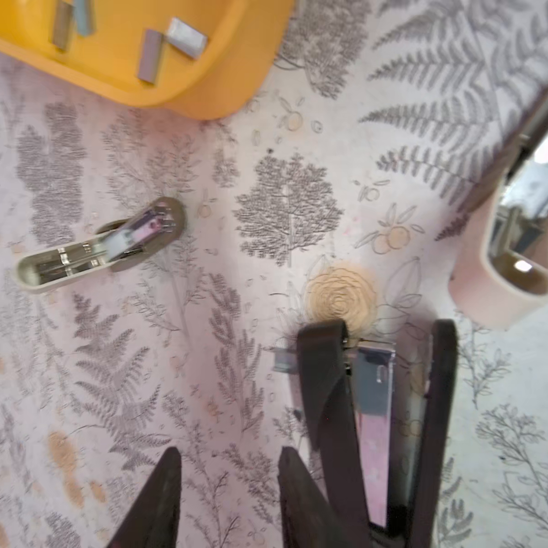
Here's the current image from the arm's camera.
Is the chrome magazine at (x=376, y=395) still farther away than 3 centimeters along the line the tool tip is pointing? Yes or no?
Yes.
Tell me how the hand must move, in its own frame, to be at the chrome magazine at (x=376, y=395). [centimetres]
7.3 centimeters to the right, 2.6 centimeters down and 5.2 centimeters forward.
